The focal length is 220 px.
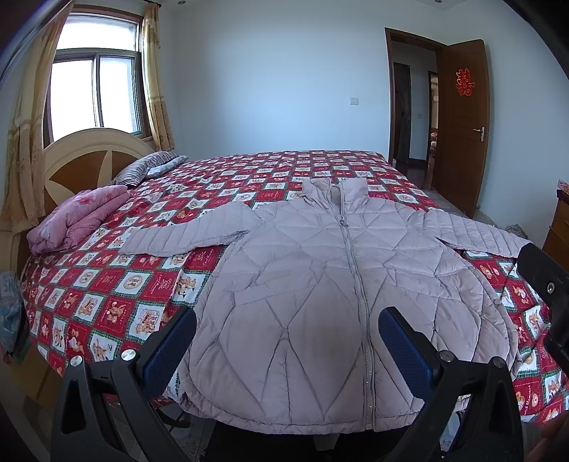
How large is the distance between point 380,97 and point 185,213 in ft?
7.492

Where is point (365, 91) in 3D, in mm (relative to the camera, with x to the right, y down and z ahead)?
(827, -1615, 1778)

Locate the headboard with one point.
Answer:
(89, 156)

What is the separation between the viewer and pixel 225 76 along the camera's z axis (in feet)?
5.734

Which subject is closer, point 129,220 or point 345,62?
point 129,220

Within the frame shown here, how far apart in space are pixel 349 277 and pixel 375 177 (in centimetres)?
67.5

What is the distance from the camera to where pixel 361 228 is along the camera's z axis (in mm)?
474

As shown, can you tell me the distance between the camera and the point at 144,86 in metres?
1.258

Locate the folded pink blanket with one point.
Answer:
(75,220)

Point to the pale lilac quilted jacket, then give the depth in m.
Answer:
(331, 295), 0.295 m

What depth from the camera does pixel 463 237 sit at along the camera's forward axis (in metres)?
0.391

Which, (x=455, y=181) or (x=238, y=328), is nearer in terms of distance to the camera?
(x=238, y=328)

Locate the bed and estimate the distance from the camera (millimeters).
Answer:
[107,284], 369 millimeters

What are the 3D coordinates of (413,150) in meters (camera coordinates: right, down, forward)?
(2.420, -1.826, 3.402)

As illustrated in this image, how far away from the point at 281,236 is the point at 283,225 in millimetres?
45

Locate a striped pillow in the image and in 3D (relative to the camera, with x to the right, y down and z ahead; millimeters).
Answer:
(149, 164), at (-954, -561, 1222)

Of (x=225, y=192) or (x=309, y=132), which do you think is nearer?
(x=225, y=192)

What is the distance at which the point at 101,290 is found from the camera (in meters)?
0.351

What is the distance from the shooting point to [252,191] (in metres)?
0.746

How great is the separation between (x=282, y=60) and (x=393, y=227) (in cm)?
222.1

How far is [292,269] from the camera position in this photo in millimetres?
350

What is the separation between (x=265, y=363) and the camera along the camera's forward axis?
228 mm
